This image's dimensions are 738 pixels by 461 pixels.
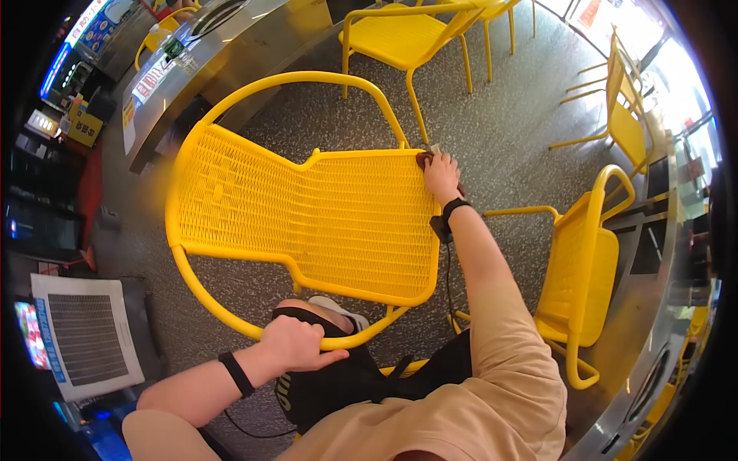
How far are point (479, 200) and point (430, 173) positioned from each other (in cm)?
58.9

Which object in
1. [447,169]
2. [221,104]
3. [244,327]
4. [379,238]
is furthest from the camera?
[379,238]

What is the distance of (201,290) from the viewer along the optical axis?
1.097 ft

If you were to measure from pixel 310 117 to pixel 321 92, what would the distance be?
18.2 centimetres

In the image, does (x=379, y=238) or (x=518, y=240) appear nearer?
(x=379, y=238)

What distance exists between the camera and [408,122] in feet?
3.67

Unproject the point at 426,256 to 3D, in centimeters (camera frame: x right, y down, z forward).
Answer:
(15.7, 9.8, 60.4)

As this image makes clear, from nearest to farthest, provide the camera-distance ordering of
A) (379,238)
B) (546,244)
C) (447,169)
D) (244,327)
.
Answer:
(244,327) → (447,169) → (379,238) → (546,244)

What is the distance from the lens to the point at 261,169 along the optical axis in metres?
0.53

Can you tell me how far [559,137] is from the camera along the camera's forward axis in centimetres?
109.1

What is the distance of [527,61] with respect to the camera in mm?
1176

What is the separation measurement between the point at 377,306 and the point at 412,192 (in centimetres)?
58.3

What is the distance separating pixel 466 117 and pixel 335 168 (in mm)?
875

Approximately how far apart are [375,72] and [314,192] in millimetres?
982

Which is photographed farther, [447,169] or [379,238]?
[379,238]

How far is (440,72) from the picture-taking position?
1182mm

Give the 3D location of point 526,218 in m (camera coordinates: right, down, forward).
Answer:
(0.828, -0.007, 1.026)

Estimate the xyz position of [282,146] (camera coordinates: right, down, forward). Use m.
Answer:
(-0.456, -0.394, 1.179)

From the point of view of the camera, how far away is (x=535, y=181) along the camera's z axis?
104.8cm

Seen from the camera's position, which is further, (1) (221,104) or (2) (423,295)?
(2) (423,295)

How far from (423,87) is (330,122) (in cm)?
56.5

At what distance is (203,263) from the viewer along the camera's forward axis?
1104mm

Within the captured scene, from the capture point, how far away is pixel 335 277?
24.46 inches
